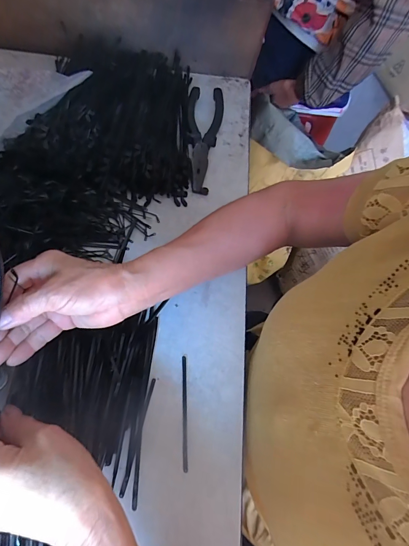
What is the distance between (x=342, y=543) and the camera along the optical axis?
0.635ft

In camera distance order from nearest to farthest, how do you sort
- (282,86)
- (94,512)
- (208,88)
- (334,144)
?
(94,512) → (208,88) → (282,86) → (334,144)

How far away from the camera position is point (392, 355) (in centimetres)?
19.4

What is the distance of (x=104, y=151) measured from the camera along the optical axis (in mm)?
379

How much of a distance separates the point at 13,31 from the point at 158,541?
666mm

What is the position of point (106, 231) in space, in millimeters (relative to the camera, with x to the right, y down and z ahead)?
(-120, -50, 368)

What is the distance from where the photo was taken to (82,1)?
403 millimetres

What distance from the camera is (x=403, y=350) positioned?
191mm

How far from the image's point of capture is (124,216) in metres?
0.380

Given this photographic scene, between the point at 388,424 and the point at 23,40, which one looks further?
the point at 23,40

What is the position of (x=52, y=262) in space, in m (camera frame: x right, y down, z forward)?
(-0.127, -0.009, 0.249)

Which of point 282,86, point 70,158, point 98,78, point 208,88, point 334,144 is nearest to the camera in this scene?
point 70,158

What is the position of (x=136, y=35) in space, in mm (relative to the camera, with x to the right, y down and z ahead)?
(-103, -355, 449)

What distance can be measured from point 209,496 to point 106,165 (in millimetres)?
363

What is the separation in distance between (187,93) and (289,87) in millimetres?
398

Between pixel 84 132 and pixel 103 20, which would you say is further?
pixel 103 20

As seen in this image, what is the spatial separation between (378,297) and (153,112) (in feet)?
1.257

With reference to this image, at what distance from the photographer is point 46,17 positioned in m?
0.417

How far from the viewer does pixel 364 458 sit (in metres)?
0.195

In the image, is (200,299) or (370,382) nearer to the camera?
(370,382)

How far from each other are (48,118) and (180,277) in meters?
0.255

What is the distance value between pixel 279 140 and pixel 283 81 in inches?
5.97

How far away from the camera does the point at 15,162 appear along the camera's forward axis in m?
0.350
